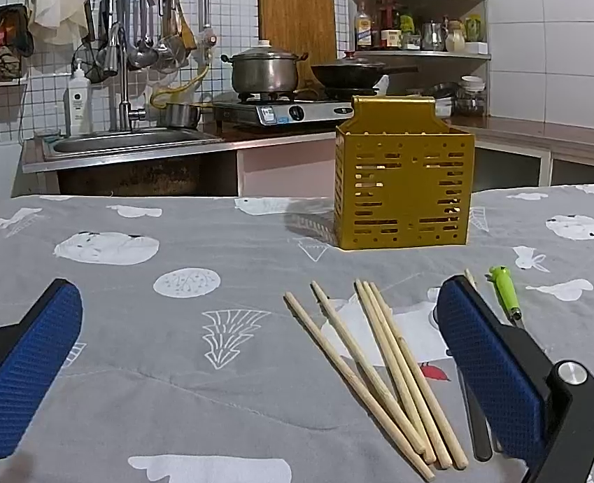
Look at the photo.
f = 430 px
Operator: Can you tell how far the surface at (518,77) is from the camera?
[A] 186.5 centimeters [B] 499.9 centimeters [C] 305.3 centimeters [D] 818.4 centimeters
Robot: [A] 186.5 centimeters
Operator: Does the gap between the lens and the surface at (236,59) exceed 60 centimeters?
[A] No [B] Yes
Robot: [B] Yes
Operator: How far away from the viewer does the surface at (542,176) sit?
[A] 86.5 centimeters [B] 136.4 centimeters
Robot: [B] 136.4 centimeters
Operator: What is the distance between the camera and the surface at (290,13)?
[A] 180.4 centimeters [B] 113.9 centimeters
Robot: [A] 180.4 centimeters
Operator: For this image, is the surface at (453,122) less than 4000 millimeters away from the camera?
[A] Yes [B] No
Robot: [A] Yes
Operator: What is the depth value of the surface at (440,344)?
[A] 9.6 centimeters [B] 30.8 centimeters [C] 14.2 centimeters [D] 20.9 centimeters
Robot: [B] 30.8 centimeters
